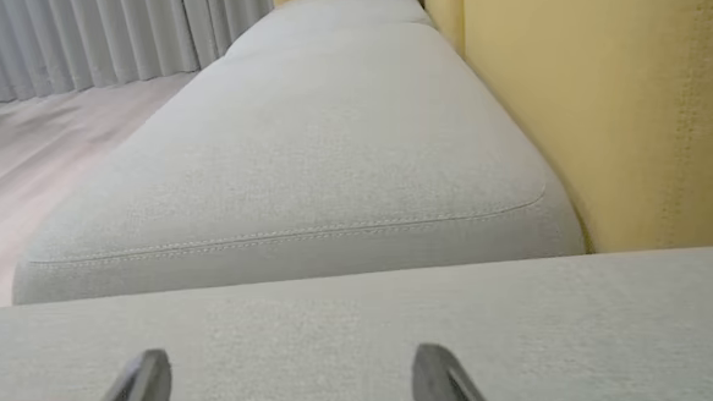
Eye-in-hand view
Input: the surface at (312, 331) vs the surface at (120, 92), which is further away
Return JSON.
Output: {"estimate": "surface at (120, 92)"}
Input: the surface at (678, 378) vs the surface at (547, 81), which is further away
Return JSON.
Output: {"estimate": "surface at (547, 81)"}
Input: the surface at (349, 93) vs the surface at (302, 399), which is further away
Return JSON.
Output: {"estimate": "surface at (349, 93)"}
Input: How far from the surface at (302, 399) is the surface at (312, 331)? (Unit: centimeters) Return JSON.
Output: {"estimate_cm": 6.1}
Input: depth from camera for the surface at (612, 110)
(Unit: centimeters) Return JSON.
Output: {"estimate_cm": 53.7}
